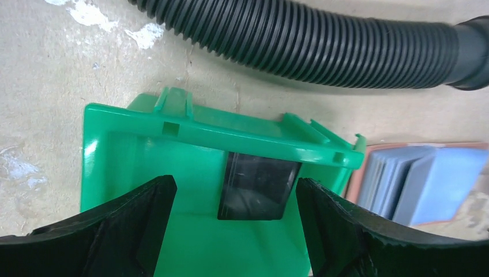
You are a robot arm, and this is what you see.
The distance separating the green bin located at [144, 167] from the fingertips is 8.8 centimeters.
